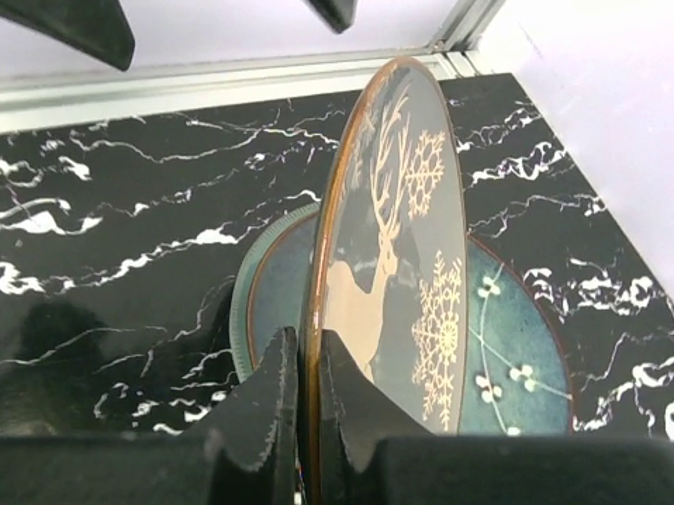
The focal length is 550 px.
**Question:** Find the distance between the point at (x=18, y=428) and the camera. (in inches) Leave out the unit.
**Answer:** 10.9

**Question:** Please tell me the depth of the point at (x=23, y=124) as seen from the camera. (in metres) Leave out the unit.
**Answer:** 0.368

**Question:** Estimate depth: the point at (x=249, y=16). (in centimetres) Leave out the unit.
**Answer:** 49.5

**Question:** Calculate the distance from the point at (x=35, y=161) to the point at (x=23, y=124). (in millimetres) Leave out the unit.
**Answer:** 35

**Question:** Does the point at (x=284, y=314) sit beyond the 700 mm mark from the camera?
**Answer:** nope

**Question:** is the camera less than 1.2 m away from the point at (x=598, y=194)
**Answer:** yep

